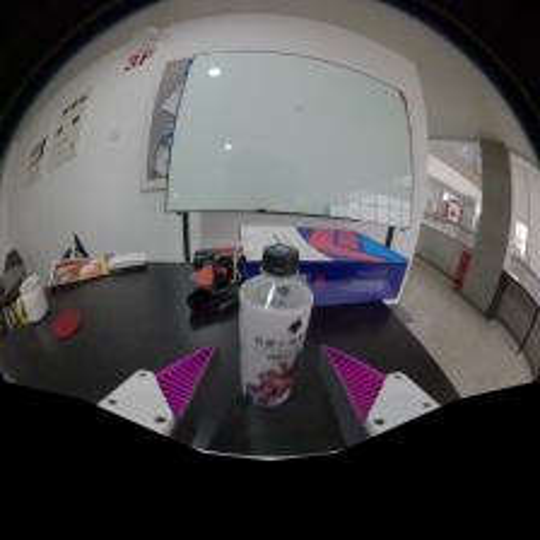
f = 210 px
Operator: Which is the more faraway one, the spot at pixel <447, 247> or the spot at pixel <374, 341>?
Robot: spot at pixel <447, 247>
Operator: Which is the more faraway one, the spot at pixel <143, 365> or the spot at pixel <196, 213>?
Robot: spot at pixel <196, 213>
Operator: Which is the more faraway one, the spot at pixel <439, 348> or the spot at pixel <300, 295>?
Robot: spot at pixel <439, 348>
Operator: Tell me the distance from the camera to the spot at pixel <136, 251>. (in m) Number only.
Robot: 1.28
